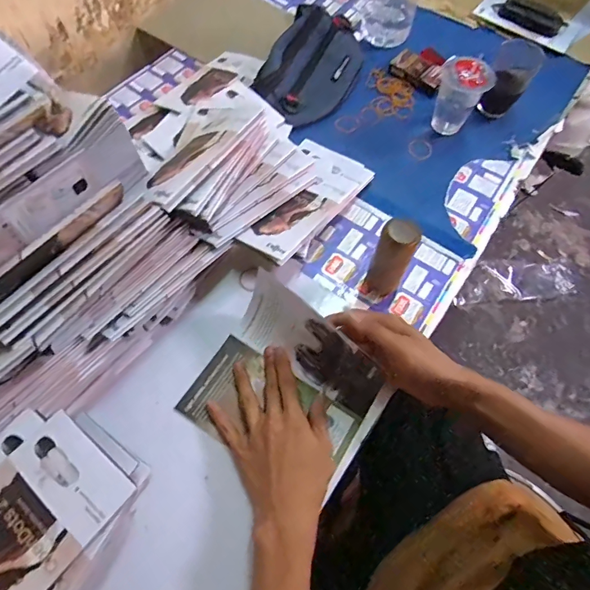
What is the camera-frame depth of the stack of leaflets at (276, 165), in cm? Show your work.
Edges: (169, 90), (316, 235)
Physical size across the view ≈ 26.8 cm
Size in pixels = √((316 − 169)² + (235 − 90)²) = 206 px
Focal length ≈ 410 px
Distance from the camera = focal length × physical size / size in pixels = 410 × 26.8 / 206 = 53.3 cm
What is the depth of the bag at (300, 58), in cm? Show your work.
Edges: (349, 30), (286, 122)
Physical size across the view ≈ 17.7 cm
Size in pixels = √((349 − 286)² + (122 − 30)²) = 112 px
Distance from the camera = focal length × physical size / size in pixels = 410 × 17.7 / 112 = 64.8 cm
